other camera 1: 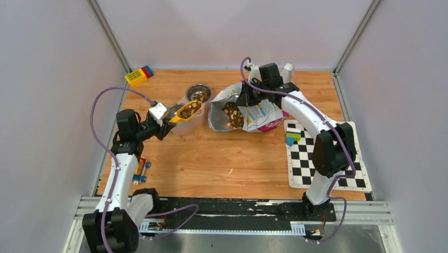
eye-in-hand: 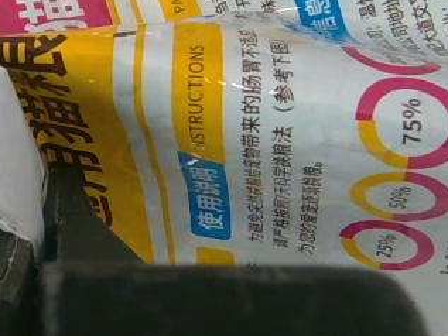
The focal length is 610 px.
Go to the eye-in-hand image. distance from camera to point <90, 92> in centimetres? 12.3
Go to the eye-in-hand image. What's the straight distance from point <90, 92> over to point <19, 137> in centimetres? 2.3
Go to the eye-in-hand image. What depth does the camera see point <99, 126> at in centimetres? 12.8
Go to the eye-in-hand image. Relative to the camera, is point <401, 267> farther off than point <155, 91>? Yes.
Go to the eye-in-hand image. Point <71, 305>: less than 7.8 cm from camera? Yes.
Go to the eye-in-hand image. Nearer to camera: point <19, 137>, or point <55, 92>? point <19, 137>
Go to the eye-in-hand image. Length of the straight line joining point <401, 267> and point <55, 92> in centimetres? 8.2
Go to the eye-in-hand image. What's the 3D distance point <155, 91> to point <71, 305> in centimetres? 9.0
